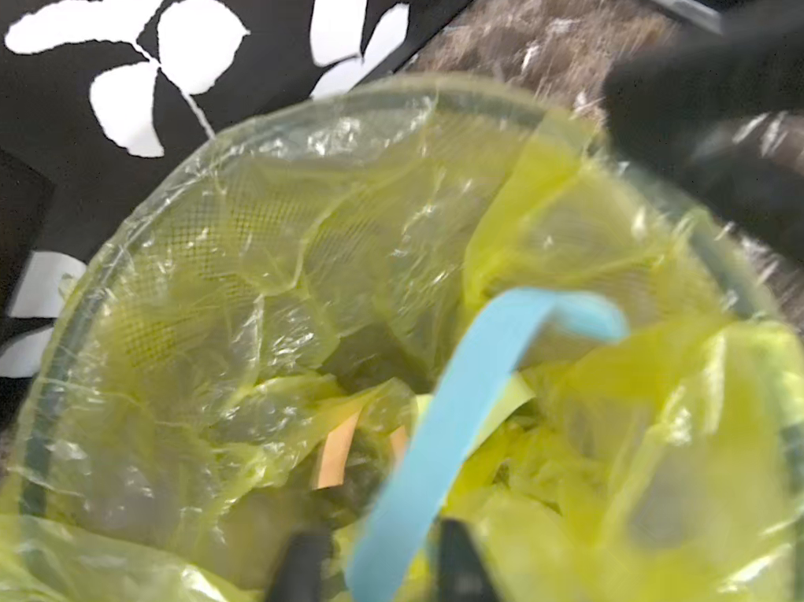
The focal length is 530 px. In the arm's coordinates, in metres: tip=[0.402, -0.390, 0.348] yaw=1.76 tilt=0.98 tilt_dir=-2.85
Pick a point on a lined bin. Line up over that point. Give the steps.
Lined bin: pixel (213, 283)
Going straight down, the gripper lands at: (366, 551)
Error right in the picture ~ -0.085 m
Error up in the picture ~ 0.103 m
Picture right, in the arm's axes = (cos(yaw), sin(yaw)) = (cos(1.76), sin(1.76)) = (-0.188, 0.982)
Picture up, in the arm's axes = (-sin(yaw), cos(yaw)) = (-0.982, -0.188)
Move = error right * picture right + error up * picture up = -0.085 * (-0.188, 0.982) + 0.103 * (-0.982, -0.188) = (-0.085, -0.103) m
Goal = tip + move = (0.402, -0.390) + (-0.085, -0.103) = (0.317, -0.493) m
Length of the move = sqrt((-0.085)**2 + (-0.103)**2) = 0.134 m
Lined up already (within 0.02 m)? 0.134 >= 0.02, so no
